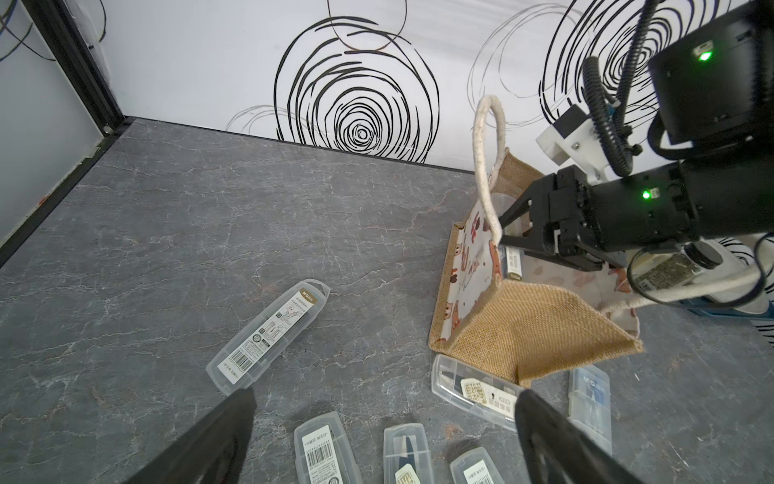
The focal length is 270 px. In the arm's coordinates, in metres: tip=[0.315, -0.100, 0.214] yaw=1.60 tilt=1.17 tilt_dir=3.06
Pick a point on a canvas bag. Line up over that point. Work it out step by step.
Canvas bag: at (522, 330)
Spot straight below the gripper: (334, 448)
Gap right in the image: about 0.176 m
Gap up in the image: about 0.091 m
Image right, in the arm's axes = (cos(yaw), sin(yaw)) = (cos(1.60), sin(1.60)) = (-0.029, 1.000)
Image up, in the arm's axes = (-sin(yaw), cos(yaw)) = (-1.000, -0.029)
Move = gap right * image right + gap up * image up = 0.176 * (-0.029, 1.000) + 0.091 * (-1.000, -0.029) = (-0.096, 0.173) m
New position = tip + move = (0.315, -0.100) + (-0.096, 0.173) = (0.219, 0.073) m
Length of the move = sqrt((-0.096)^2 + 0.173^2) = 0.198 m
Lined up already (within 0.02 m)? 0.198 >= 0.02, so no
